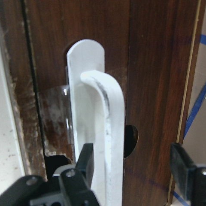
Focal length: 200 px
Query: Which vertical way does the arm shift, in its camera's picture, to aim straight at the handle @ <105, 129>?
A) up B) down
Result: A
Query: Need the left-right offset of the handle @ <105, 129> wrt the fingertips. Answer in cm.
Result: 1.8 centimeters to the left.
